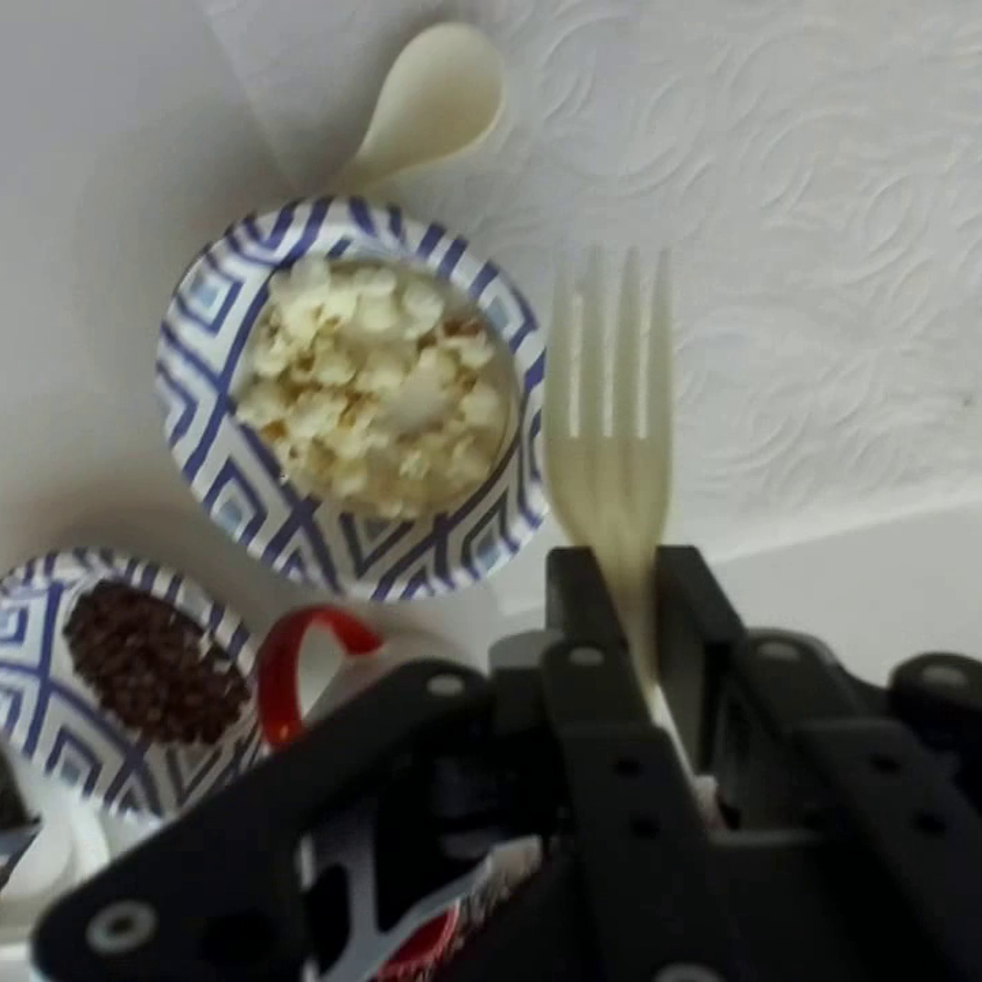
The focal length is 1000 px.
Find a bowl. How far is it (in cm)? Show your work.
Location: (367, 557)
Edges: (346, 197), (352, 596)
Size in pixels = sqrt((352 - 346)**2 + (596 - 197)**2) = 399 px
Actual size ~ 14.4 cm
Depth = focal length * actual size / size in pixels = 1000 * 14.4 / 399 = 36.1 cm
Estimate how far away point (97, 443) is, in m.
0.423
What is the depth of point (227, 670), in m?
0.454
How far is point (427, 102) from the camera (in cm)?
32.0
